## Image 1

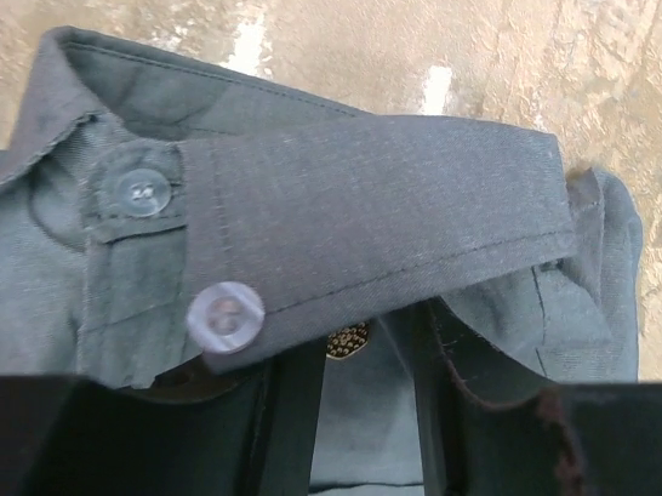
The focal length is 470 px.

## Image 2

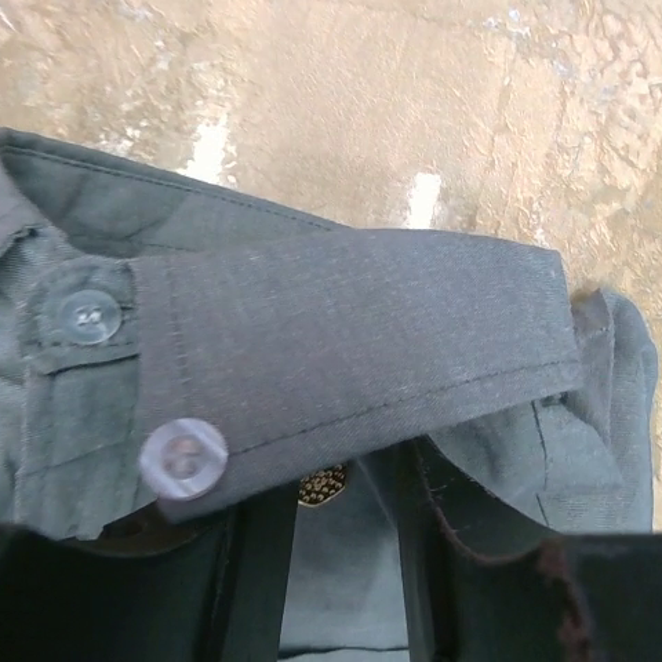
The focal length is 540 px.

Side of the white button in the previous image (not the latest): left.
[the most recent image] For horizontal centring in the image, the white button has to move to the right.
